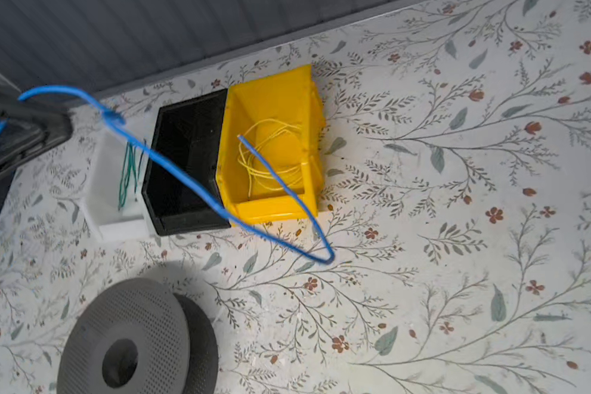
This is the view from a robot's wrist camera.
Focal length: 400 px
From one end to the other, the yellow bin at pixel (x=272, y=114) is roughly 7 inches.
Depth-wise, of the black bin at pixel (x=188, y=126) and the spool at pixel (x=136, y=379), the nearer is the spool.
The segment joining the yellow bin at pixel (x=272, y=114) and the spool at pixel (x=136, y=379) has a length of 15 inches.
